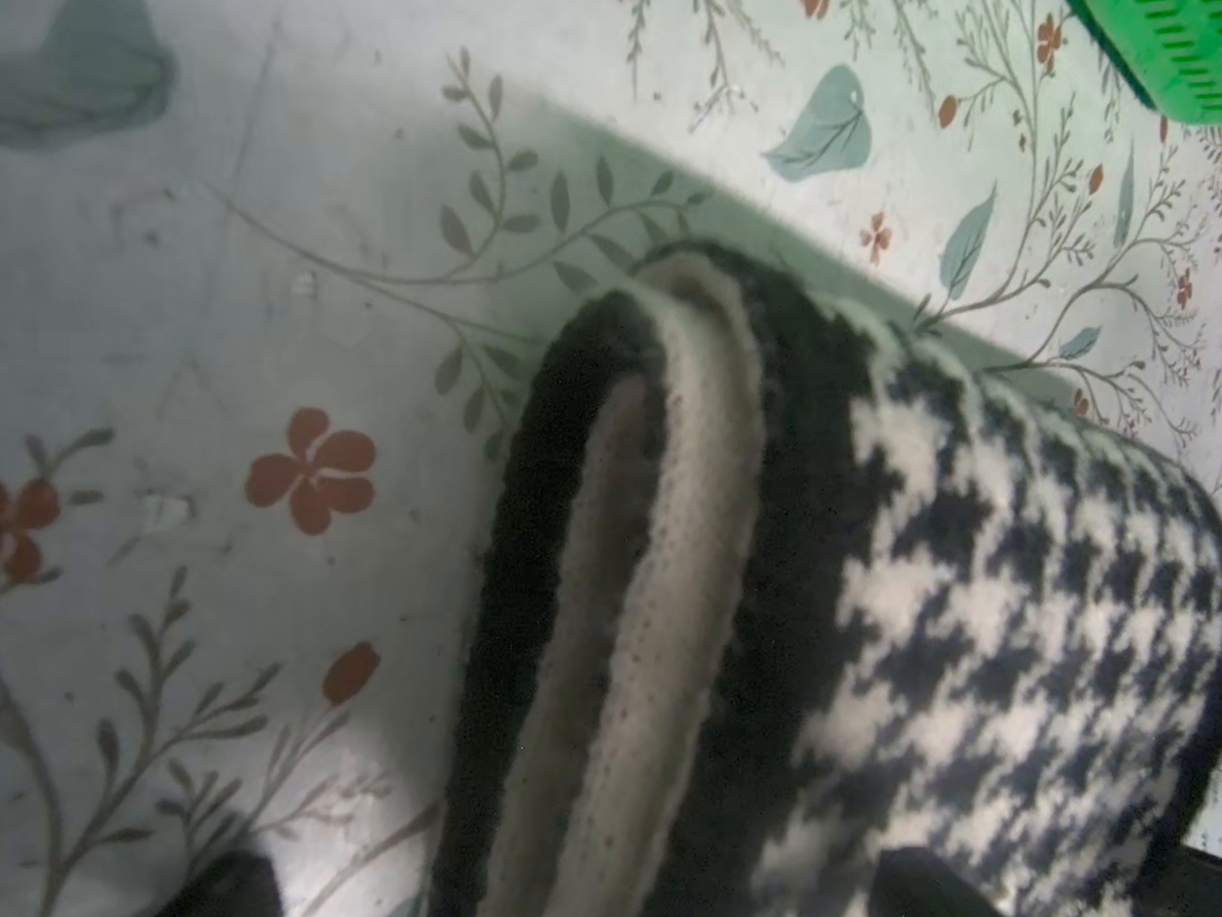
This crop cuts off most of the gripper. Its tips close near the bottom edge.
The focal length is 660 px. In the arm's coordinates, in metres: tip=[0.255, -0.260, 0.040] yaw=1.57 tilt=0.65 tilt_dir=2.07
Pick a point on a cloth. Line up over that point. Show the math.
Cloth: pixel (863, 611)
Where the gripper would land: (486, 791)
Offset right in the picture ≈ 0.030 m
Offset up in the picture ≈ 0.039 m
Picture right, in the arm's axes = (cos(yaw), sin(yaw)) = (cos(1.57), sin(1.57)) = (0.001, 1.000)
Picture up, in the arm's axes = (-sin(yaw), cos(yaw)) = (-1.000, 0.001)
Move = offset right * picture right + offset up * picture up = 0.030 * (0.001, 1.000) + 0.039 * (-1.000, 0.001) = (-0.039, 0.030) m
Target = tip + move = (0.255, -0.260) + (-0.039, 0.030) = (0.216, -0.230) m
Length of the move = sqrt((-0.039)^2 + 0.030^2) = 0.049 m
Lined up to begin with (within 0.02 m)? 0.049 >= 0.02, so no
